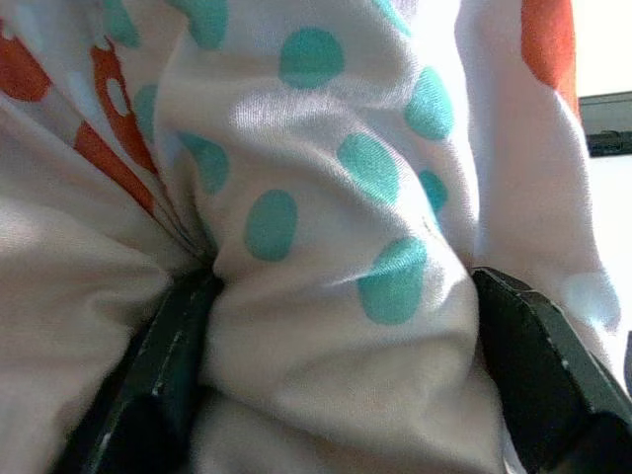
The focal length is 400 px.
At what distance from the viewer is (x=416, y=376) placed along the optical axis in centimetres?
7.5

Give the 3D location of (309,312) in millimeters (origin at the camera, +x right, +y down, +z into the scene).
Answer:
(-1, 15, 76)

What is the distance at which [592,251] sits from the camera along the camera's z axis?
97 mm

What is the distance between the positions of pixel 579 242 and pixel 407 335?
0.055 meters

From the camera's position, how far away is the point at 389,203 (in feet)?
0.249

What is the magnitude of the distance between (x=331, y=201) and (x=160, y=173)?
38 mm

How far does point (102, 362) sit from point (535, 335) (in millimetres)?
80

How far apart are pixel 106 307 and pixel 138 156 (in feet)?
0.106

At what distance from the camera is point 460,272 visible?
0.289 ft

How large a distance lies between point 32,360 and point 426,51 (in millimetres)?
93

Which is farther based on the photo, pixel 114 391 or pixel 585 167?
pixel 585 167

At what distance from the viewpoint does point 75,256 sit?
0.074m

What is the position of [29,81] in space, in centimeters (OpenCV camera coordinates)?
(-5.6, -3.0, 7.8)

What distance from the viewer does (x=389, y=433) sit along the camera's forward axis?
0.226ft

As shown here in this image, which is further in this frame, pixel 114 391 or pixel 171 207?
pixel 171 207

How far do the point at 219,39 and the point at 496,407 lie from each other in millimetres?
91

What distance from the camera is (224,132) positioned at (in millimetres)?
72

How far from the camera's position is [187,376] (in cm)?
7.3

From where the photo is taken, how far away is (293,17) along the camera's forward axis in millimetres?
70

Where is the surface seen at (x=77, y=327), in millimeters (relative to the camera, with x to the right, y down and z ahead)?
(-44, 17, 74)
